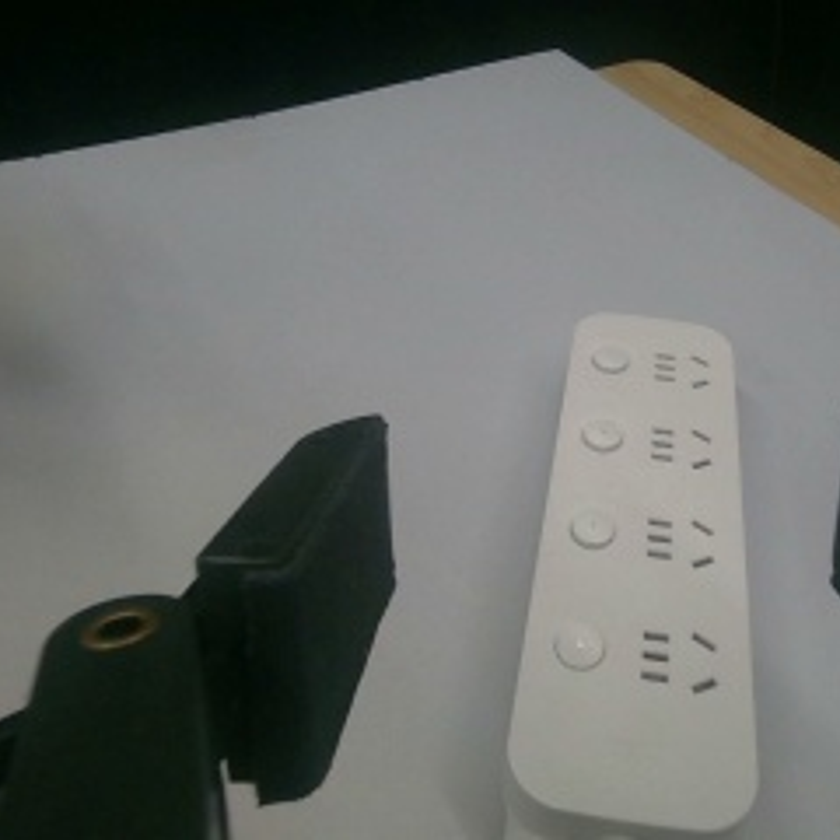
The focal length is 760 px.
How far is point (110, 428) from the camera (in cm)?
31.1
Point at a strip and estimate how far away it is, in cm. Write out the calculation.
Pixel: (645, 593)
Edges: (537, 575), (743, 575)
Size in the image = 743 - 537 = 206 px
Real size ≈ 6.6 cm
Depth = focal length · real size / size in the image = 760 · 6.6 / 206 = 24.3 cm
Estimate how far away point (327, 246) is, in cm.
40.9
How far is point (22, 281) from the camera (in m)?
0.37
